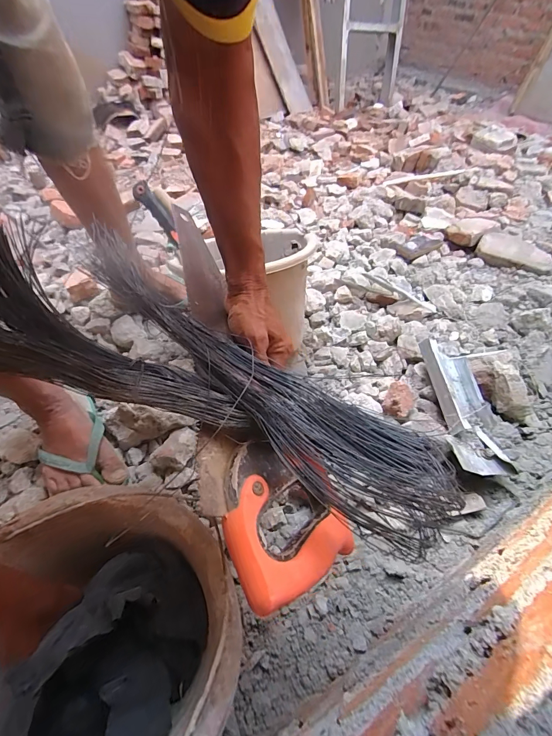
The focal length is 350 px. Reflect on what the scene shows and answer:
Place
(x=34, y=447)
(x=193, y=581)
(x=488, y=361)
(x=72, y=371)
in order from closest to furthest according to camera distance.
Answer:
(x=72, y=371) < (x=193, y=581) < (x=34, y=447) < (x=488, y=361)

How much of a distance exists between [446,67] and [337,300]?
219.4 cm

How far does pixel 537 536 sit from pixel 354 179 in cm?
146.5

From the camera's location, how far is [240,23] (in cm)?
27.3

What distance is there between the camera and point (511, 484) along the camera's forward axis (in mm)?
555

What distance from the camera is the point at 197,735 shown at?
0.863 feet

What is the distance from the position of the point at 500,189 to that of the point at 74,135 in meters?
1.266

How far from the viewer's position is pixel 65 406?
54.7cm

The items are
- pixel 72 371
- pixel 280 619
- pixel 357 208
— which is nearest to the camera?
pixel 72 371

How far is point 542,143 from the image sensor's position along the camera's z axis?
1.487 m

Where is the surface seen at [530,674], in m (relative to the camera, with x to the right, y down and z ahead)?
(0.085, 0.103, 0.117)

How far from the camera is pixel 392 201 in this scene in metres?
1.177

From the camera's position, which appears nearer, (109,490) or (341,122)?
(109,490)

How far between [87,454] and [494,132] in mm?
1879

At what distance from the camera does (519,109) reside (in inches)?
69.72

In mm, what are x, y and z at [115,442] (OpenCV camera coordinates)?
(-267, 125, 584)

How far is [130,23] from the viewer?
170.2 centimetres

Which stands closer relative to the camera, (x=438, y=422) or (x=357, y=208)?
(x=438, y=422)

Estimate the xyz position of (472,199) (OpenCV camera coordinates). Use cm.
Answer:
(65.4, -56.2, 116.7)

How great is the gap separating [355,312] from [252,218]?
556mm

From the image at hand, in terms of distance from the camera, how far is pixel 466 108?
6.432 feet

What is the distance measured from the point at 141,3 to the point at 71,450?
2153 mm
